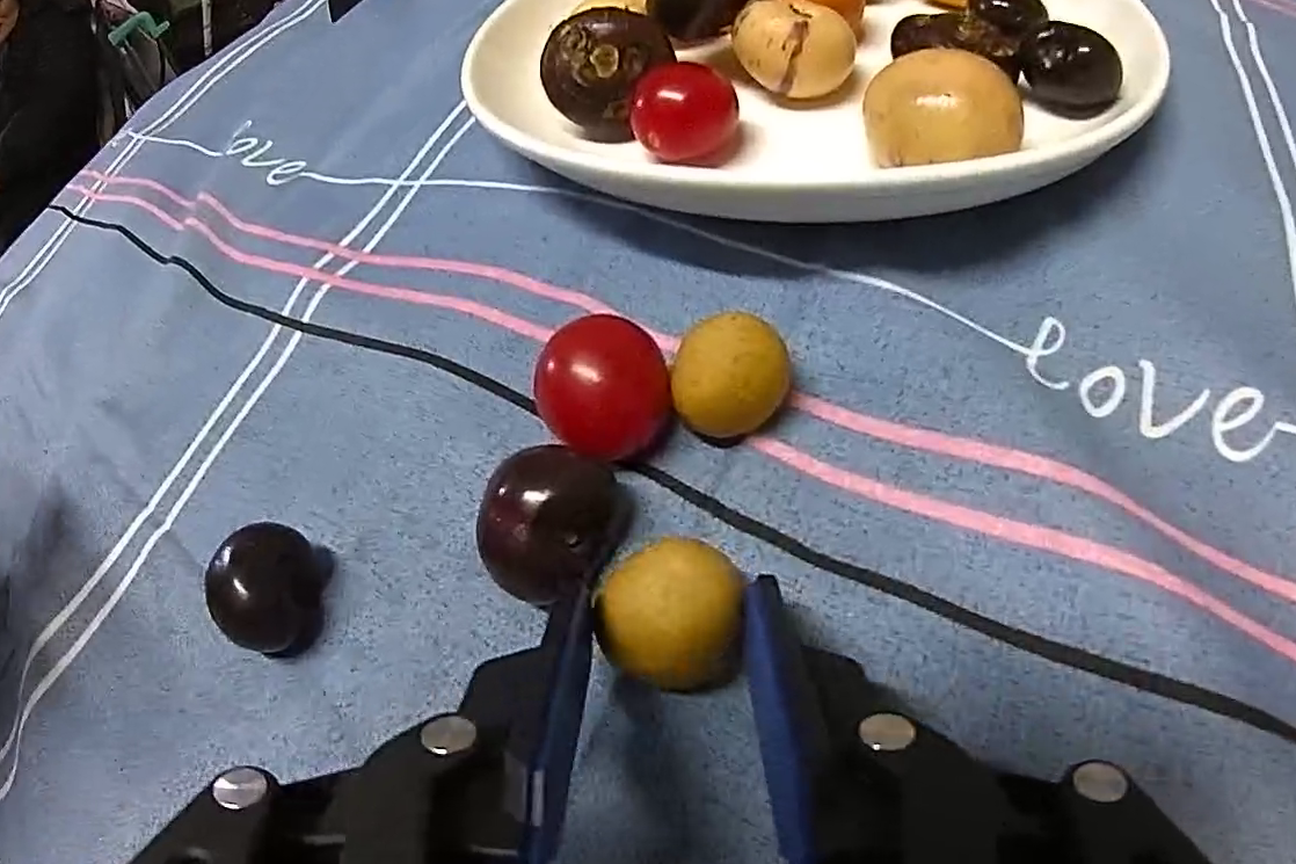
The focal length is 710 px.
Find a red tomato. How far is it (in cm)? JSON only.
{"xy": [602, 384], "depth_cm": 14.7}
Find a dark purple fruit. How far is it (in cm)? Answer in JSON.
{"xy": [550, 523], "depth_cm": 13.3}
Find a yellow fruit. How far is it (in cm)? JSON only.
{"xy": [671, 614], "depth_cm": 11.6}
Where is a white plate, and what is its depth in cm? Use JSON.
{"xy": [1127, 126], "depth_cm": 14.5}
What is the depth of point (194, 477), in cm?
18.8
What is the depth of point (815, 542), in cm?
13.9
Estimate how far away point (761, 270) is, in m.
0.18
